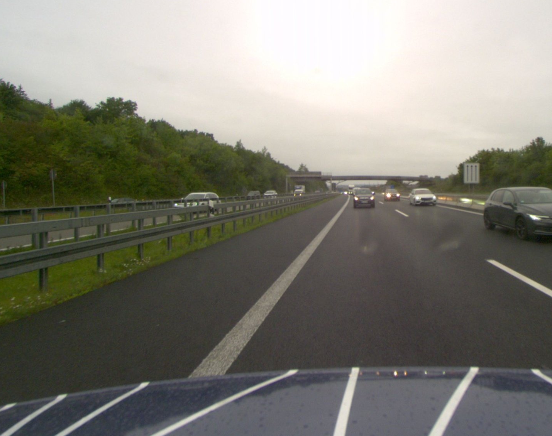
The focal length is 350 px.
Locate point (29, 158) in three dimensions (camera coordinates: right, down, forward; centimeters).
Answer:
(-2534, -667, 4461)

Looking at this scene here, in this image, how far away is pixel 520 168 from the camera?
6004cm

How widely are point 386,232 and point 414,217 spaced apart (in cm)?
646

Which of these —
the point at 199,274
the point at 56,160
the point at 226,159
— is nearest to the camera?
the point at 199,274

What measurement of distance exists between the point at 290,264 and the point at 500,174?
76.0 metres

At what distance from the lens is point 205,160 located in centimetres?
7686

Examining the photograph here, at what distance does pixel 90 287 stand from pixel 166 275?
1.32 metres

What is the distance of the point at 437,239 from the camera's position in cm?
1032

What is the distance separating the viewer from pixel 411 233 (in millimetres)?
12020

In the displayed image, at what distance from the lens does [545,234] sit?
26.5ft

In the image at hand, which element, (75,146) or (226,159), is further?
(226,159)

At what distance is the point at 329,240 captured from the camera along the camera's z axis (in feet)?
37.6

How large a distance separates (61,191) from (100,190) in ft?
14.4

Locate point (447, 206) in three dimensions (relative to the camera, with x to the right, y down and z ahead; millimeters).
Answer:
(13894, -878, 26029)

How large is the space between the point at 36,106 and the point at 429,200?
2964 inches

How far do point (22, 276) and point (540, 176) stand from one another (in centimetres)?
6653

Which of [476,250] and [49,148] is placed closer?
[476,250]

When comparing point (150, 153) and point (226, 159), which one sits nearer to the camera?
point (150, 153)

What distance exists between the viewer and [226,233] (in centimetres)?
1518

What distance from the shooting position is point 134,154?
55.0 meters

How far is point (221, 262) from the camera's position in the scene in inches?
350

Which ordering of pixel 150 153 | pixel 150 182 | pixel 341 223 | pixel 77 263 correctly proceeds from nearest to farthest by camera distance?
pixel 77 263
pixel 341 223
pixel 150 182
pixel 150 153

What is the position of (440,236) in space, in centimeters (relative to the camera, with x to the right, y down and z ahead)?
(549, 65, 1079)
